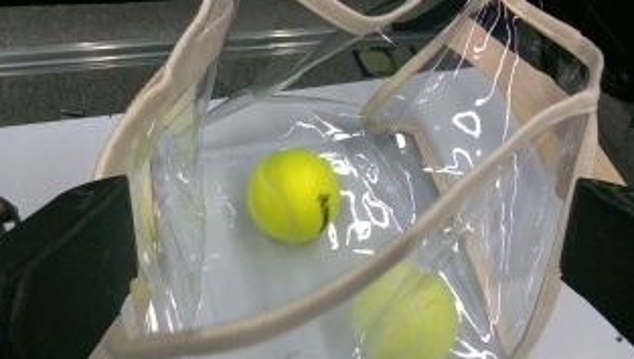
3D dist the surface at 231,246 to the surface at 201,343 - 23.5 cm
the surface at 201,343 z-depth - 10.0 cm
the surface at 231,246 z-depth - 33.1 cm
